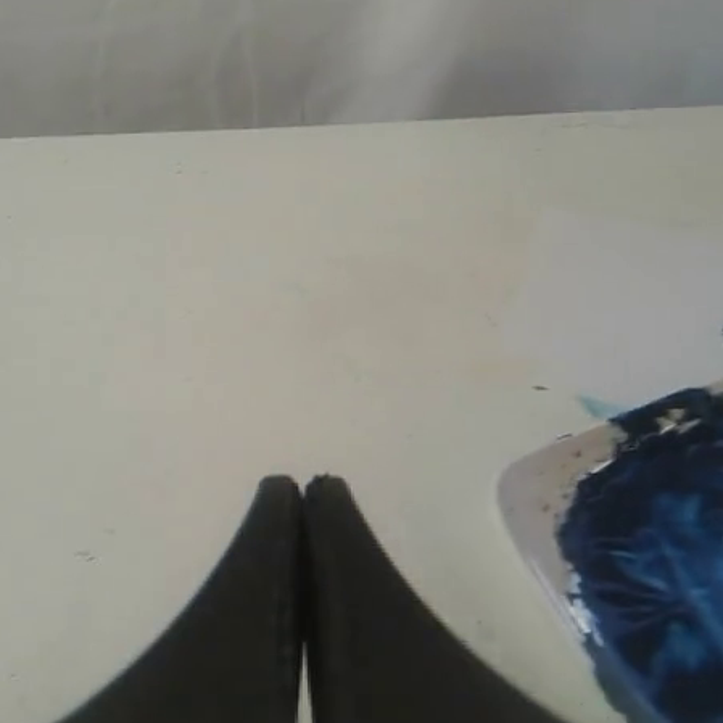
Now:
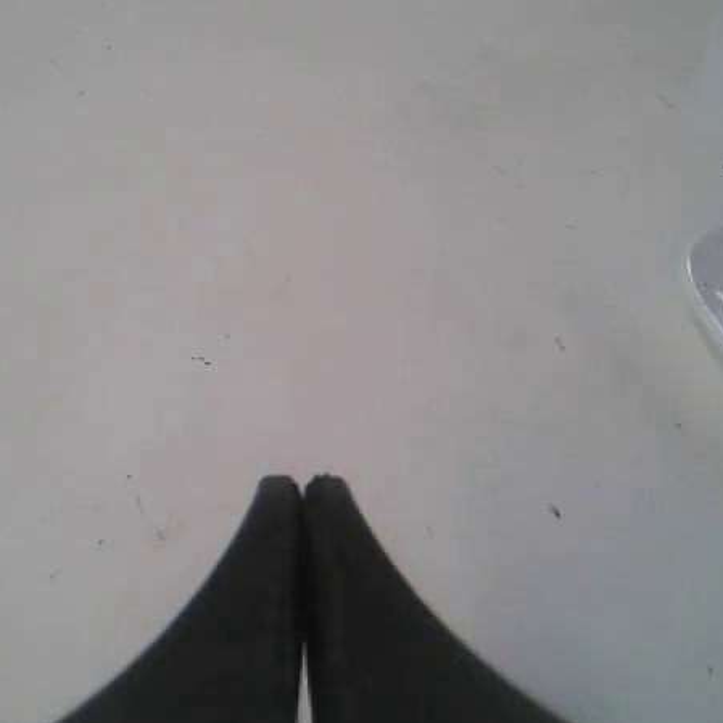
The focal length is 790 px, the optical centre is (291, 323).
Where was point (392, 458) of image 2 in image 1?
hidden
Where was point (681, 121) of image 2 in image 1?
[505, 340]
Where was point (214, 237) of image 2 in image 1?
[106, 430]
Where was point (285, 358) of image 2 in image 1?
[164, 560]
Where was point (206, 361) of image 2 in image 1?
[92, 562]
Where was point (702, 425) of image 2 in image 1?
[503, 635]
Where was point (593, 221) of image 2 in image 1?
[430, 432]
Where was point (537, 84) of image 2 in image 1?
[393, 293]
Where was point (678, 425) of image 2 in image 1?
[485, 634]
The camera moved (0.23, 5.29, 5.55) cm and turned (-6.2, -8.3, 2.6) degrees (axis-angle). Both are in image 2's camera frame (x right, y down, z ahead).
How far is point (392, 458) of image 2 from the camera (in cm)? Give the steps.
In image 1: hidden, so can't triangulate
Depth by eye ≈ 26.5 cm
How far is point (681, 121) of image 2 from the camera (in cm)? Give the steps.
In image 1: (505, 340)
Lens distortion: small
Corrected for the turn = (505, 340) rotated by (6.2, 8.3, -2.6) degrees = (634, 240)
Disparity in y = 240 - 121 = 119 px
Pixels from centre = 240 - 323 = -83 px
Depth = (focal length * move down - pixels from centre * move ahead) / disparity = (790 * 5.29 - (-83) * 5.55) / 119 = (4179.1 - (-460.65)) / 119 = 4639.75 / 119 = 39.0 cm
